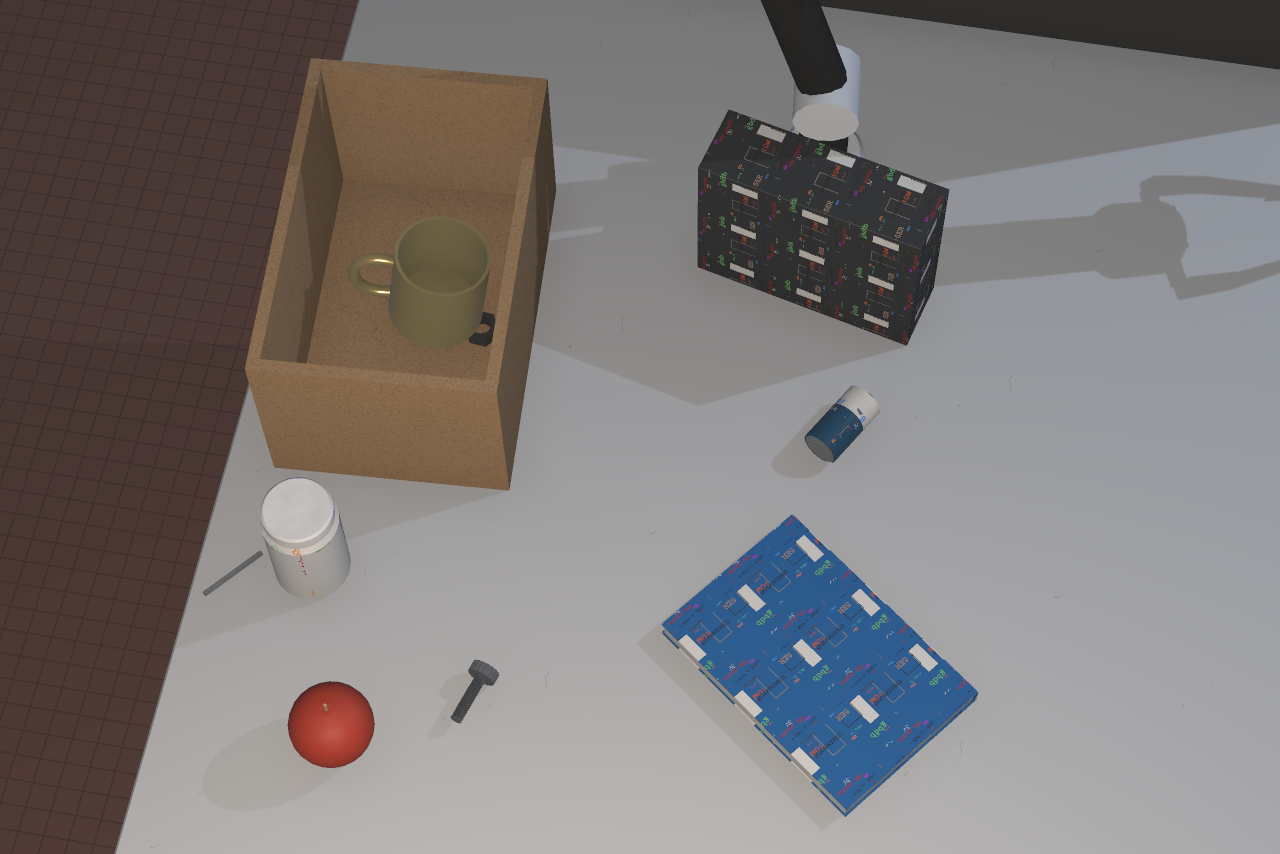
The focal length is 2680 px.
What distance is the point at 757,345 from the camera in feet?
7.56

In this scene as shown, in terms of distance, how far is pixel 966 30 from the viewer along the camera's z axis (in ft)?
8.05

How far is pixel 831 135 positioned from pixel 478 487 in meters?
0.42

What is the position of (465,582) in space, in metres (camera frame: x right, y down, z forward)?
(-0.143, 0.128, 2.203)

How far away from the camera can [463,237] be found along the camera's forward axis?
7.431ft

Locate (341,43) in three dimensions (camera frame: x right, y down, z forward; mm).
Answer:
(-383, -492, 3442)

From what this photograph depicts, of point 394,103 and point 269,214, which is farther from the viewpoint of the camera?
point 269,214

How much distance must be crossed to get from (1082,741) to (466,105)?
73.3 cm

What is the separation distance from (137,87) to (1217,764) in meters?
1.84

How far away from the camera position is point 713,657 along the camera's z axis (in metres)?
2.15

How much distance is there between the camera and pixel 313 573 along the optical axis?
2.15 m

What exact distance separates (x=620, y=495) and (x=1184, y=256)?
0.54 m

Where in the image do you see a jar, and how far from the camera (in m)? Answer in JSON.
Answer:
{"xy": [305, 538], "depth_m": 2.102}

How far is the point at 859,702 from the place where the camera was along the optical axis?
6.986 ft

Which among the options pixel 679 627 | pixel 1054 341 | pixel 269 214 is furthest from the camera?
pixel 269 214

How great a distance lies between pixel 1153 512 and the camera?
2223mm

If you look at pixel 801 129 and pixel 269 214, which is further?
pixel 269 214

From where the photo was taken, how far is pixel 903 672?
7.024 feet
